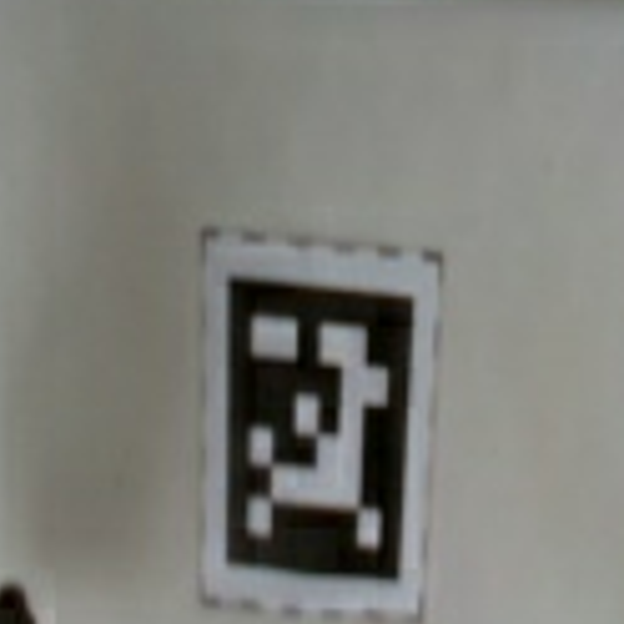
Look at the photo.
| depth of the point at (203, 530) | 3.5 in. |
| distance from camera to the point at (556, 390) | 3.3 in. |
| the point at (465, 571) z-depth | 3.5 in. |
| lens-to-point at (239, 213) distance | 3.2 in. |
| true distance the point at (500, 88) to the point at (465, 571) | 1.2 in. |
